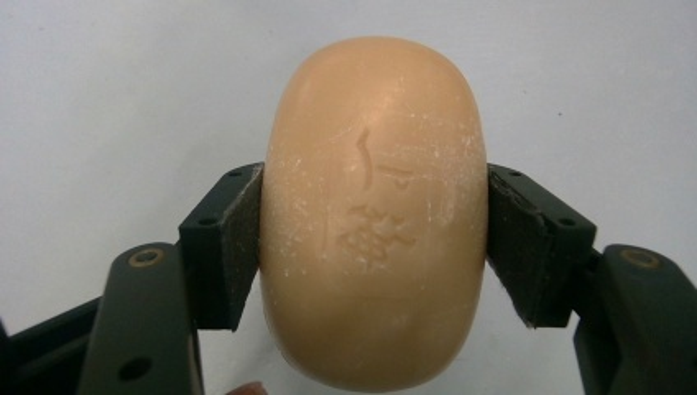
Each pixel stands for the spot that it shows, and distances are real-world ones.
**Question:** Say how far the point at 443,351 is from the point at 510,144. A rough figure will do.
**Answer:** 12 cm

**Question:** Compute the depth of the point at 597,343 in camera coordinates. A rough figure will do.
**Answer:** 7 cm

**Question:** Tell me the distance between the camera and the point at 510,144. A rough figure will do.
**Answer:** 17 cm

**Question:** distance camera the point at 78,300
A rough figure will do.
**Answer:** 15 cm

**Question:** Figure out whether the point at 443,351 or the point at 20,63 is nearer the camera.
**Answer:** The point at 443,351

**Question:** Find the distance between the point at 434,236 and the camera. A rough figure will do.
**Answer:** 7 cm

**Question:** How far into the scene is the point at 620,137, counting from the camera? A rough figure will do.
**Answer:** 17 cm

